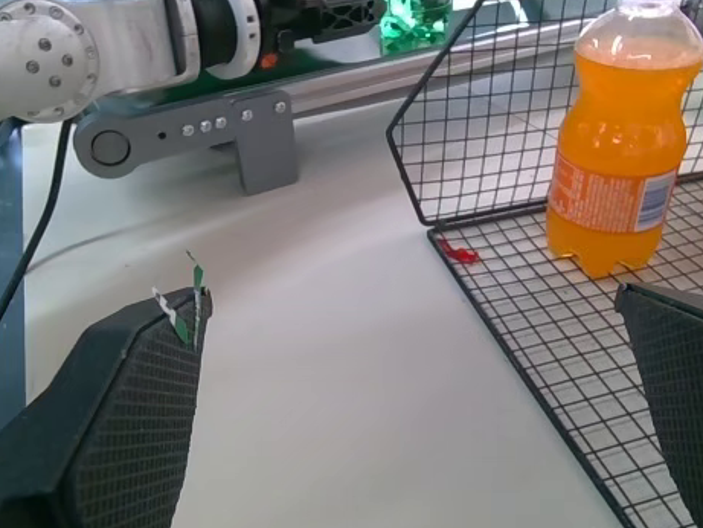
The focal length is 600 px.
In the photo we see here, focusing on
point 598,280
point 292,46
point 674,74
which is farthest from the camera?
point 292,46

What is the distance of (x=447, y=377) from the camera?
0.903 ft

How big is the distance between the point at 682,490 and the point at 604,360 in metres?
0.203

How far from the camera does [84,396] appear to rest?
0.212 ft

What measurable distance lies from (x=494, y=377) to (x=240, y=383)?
118 mm

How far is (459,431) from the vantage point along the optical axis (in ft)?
0.821

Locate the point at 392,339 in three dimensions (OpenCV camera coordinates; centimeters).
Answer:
(2.1, 3.7, 29.8)

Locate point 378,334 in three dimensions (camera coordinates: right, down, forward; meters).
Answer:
(0.014, 0.036, 0.302)

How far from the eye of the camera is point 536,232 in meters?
0.366

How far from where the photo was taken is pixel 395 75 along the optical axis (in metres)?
0.451

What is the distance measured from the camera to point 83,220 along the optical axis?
0.418 meters

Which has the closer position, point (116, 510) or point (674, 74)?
point (116, 510)

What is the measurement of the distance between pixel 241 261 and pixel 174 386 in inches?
11.25

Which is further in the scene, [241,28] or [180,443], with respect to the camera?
[241,28]

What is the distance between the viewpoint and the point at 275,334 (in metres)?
0.307

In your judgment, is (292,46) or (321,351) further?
(292,46)

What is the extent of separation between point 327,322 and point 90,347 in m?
0.241

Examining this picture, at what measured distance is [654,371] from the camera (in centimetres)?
9.0

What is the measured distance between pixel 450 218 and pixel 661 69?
0.148 meters

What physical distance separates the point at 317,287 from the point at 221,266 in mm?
64

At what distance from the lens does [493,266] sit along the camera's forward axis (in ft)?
1.121

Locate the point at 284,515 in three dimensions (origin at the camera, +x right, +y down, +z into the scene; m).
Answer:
(-0.025, 0.094, 0.225)

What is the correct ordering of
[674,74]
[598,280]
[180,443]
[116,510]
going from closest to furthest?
[116,510], [180,443], [674,74], [598,280]
